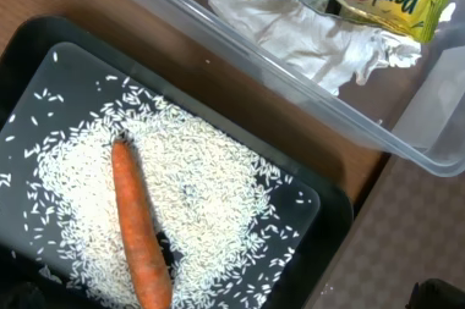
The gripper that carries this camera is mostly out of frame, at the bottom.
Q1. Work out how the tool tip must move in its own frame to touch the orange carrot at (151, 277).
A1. left by 5.4cm, down by 13.3cm and forward by 15.4cm

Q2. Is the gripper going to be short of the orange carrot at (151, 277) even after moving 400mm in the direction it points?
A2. nope

